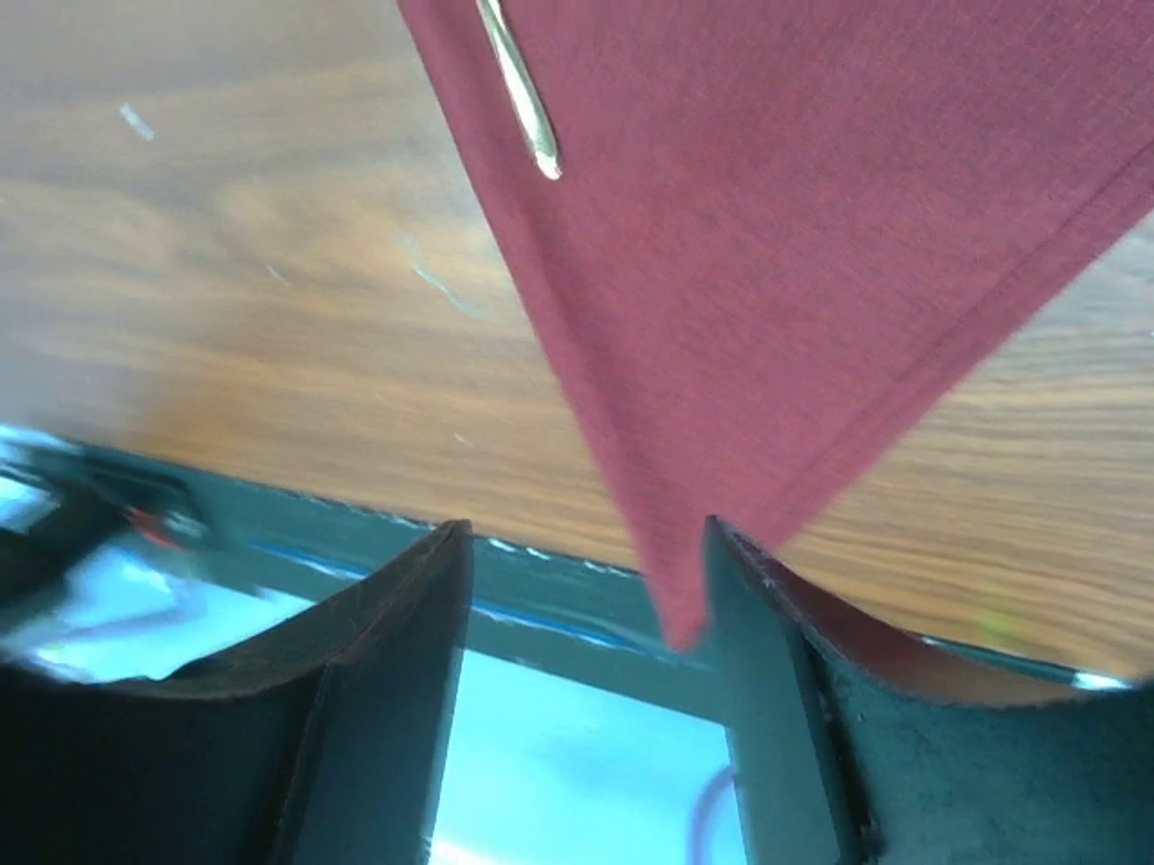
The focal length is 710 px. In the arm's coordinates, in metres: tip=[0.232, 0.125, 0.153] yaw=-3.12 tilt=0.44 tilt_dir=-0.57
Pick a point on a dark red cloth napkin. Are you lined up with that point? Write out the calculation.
Dark red cloth napkin: at (815, 202)
Where the gripper would land: (731, 273)
Offset right in the image ≈ 0.025 m
Offset up in the image ≈ 0.029 m
Image right, in the arm's axes = (cos(yaw), sin(yaw)) = (cos(-3.12), sin(-3.12)) = (-1.000, -0.022)
Image up, in the arm's axes = (-sin(yaw), cos(yaw)) = (0.022, -1.000)
Move = offset right × image right + offset up × image up = 0.025 × (-1.000, -0.022) + 0.029 × (0.022, -1.000) = (-0.024, -0.030) m
Target = tip + move = (0.232, 0.125) + (-0.024, -0.030) = (0.208, 0.095) m
Length of the move = √((-0.024)² + (-0.030)²) = 0.038 m
Lined up (within 0.02 m)? 0.038 ≥ 0.02, so no
